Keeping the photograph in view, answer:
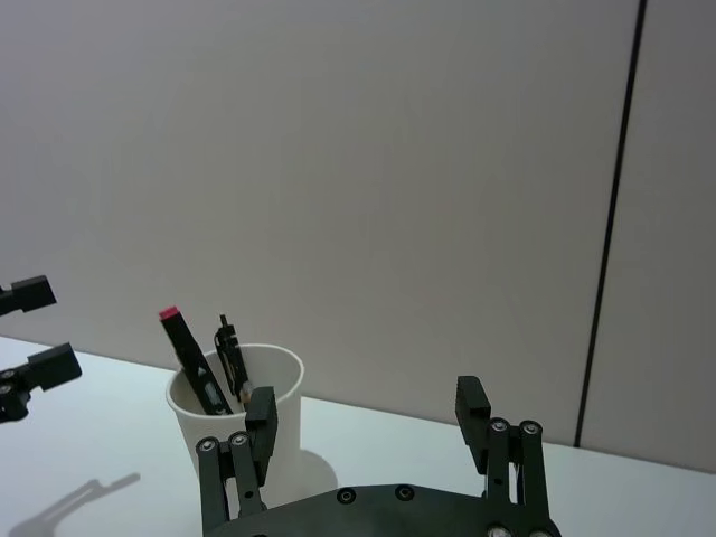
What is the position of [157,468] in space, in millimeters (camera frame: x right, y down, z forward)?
(-168, 169, 371)

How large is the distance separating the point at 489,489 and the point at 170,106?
1.350ft

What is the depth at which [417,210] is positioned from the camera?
35.8cm

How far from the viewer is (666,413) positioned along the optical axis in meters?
0.339

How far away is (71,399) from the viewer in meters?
0.462

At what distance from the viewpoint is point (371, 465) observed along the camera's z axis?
364 millimetres

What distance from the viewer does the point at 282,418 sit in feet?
0.879

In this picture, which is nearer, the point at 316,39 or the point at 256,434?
the point at 256,434

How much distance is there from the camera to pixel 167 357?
524 mm

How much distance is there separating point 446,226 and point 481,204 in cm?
3.2

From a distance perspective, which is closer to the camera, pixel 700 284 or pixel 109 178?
pixel 700 284

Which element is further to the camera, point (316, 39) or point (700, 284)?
point (316, 39)

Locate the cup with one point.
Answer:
(282, 394)

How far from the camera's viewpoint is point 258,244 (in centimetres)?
42.5

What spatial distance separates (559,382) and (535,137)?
0.653 feet

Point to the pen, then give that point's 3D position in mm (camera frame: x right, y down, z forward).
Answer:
(189, 351), at (-111, 56, 294)

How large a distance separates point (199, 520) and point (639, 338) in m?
0.354

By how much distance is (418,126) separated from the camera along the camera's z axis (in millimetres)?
335

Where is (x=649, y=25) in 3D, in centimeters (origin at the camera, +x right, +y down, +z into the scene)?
(17.8, -14.8, 26.4)
